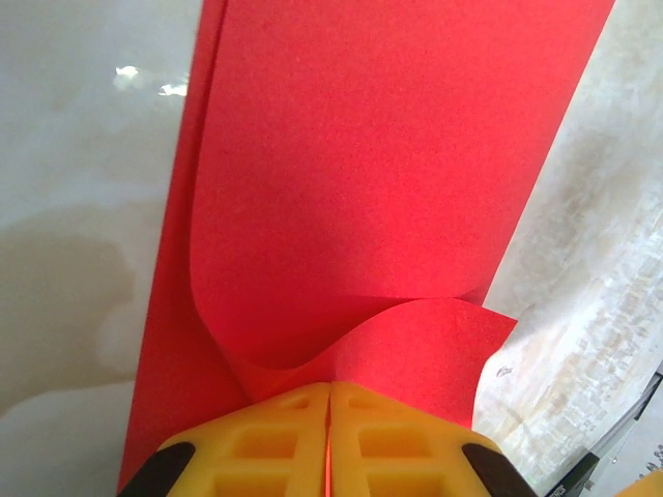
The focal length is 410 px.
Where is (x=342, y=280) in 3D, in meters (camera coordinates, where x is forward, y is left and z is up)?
(0.080, -0.003, -0.006)

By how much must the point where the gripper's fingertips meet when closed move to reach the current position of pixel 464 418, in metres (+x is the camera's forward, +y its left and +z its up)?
(0.040, -0.045, -0.021)

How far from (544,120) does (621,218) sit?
0.10m

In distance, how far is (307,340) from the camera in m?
0.08

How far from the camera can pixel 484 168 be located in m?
0.09

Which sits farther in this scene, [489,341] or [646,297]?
[646,297]

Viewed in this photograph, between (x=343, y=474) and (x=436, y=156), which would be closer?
(x=343, y=474)

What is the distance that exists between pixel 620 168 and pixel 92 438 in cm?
17.5

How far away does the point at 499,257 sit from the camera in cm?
11.5

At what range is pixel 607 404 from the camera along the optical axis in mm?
362

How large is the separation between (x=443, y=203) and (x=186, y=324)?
0.06m

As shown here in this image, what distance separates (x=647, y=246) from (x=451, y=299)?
0.18m

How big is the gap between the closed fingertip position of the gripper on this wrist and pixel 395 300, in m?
0.03

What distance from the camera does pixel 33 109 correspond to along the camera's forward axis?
0.04 m

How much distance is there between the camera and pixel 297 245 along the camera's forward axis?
70 millimetres

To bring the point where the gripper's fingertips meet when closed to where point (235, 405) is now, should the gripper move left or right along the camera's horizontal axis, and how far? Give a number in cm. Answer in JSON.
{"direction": "left", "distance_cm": 1.8}

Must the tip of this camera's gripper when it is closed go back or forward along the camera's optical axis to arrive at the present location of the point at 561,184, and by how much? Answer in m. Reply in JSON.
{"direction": "forward", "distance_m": 0.029}

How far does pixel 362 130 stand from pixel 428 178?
2.2 cm

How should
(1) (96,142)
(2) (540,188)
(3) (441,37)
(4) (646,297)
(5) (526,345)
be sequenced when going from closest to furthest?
1. (1) (96,142)
2. (3) (441,37)
3. (2) (540,188)
4. (5) (526,345)
5. (4) (646,297)

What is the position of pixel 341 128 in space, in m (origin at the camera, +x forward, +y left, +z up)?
(0.066, -0.003, 0.020)

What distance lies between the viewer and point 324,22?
0.06 metres

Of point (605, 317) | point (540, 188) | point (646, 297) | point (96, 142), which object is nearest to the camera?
point (96, 142)

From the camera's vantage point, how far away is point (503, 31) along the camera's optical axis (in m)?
0.08

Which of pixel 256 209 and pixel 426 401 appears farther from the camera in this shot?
pixel 426 401

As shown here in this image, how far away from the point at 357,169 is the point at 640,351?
39.9cm

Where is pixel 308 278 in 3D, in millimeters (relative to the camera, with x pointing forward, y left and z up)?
(75, 3, -5)

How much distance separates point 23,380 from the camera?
0.05 m
